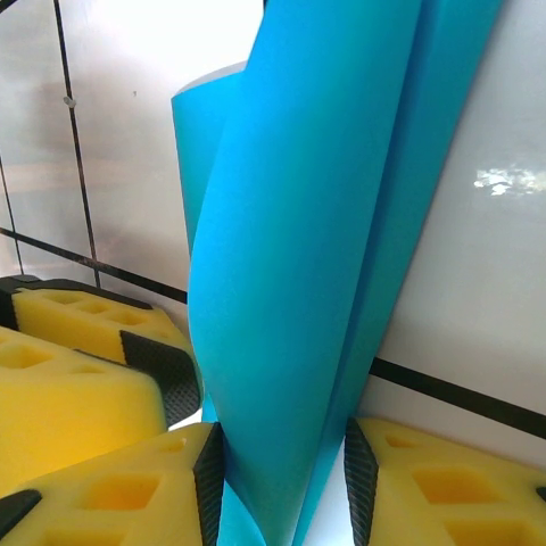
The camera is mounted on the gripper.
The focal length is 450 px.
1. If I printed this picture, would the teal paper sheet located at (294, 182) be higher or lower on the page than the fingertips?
higher
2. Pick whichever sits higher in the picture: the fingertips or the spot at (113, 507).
the fingertips
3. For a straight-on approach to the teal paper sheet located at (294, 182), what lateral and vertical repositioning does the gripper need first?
right by 0.001 m; up by 0.057 m
